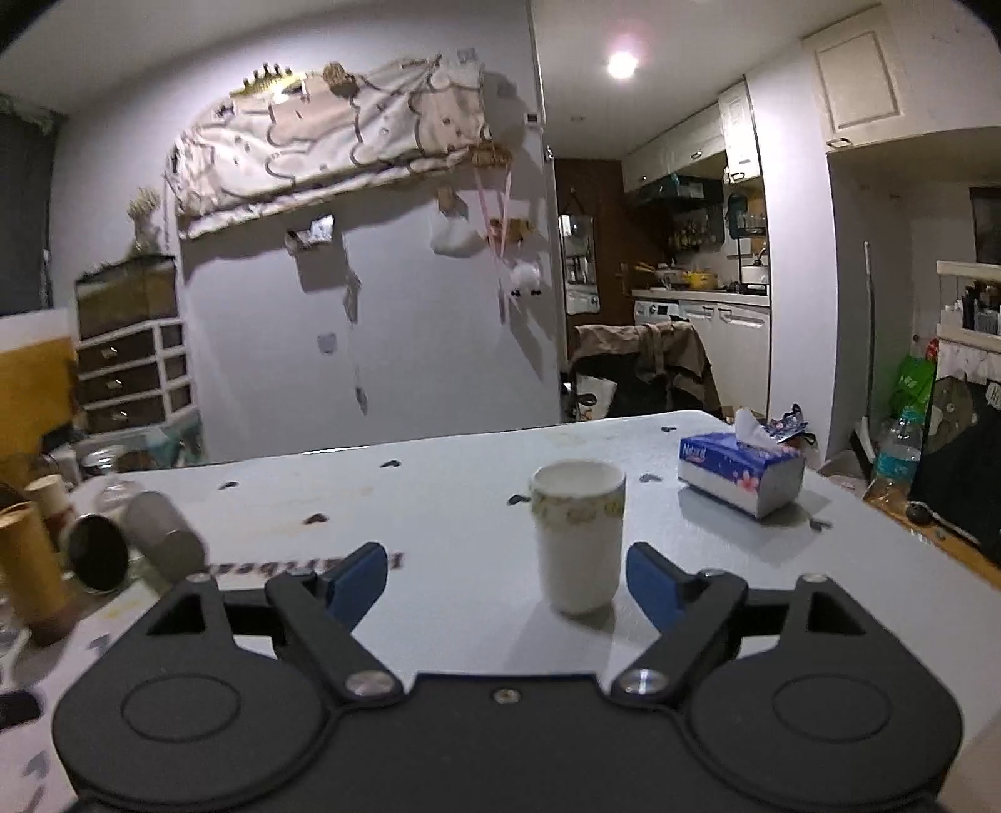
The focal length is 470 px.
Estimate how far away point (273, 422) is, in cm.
129.1
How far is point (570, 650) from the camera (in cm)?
28.6
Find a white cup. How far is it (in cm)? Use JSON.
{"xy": [579, 498], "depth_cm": 28.3}
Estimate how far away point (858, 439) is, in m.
1.448
